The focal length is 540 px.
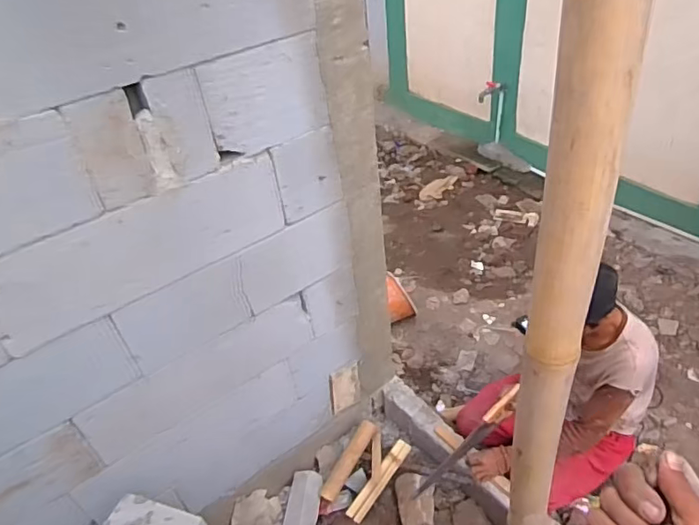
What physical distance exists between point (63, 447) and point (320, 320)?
26.46 inches

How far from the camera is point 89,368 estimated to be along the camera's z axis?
1.114 m

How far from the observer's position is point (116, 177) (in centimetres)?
98.0

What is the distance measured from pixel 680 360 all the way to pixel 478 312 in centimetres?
86.9

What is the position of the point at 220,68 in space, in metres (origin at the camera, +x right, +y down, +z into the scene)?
(-0.233, -0.351, 1.013)

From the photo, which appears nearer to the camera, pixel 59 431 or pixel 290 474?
pixel 59 431

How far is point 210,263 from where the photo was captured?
1.179 meters

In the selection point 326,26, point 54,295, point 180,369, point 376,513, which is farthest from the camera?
point 376,513

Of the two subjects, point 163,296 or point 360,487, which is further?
point 360,487

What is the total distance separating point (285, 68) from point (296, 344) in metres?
0.729

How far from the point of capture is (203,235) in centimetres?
113.5

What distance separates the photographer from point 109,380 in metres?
1.158

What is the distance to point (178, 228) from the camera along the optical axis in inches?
42.86

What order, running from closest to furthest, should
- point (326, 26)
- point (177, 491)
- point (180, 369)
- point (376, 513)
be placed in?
point (326, 26) → point (180, 369) → point (177, 491) → point (376, 513)

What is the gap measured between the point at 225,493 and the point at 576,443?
1.032 meters

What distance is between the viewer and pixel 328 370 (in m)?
1.616

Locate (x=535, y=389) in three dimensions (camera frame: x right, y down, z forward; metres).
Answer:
(0.224, 0.153, 0.625)

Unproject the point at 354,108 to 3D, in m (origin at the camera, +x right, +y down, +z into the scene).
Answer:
(0.015, -0.341, 1.223)

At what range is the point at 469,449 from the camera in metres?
1.611

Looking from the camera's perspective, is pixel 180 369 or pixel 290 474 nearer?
pixel 180 369

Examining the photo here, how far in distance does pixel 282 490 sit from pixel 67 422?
2.641 feet

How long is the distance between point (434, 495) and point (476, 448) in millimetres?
213

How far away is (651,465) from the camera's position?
39.1 cm
